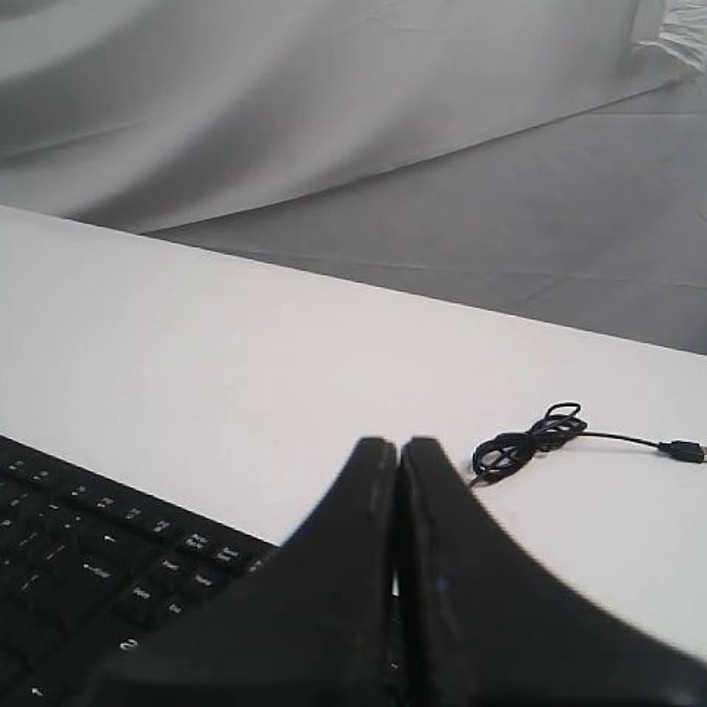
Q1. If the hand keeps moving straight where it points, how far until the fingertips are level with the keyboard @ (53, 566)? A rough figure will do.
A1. ~187 millimetres

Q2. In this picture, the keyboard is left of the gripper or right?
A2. Left

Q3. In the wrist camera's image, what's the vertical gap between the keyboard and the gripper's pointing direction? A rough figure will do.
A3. 155 millimetres down

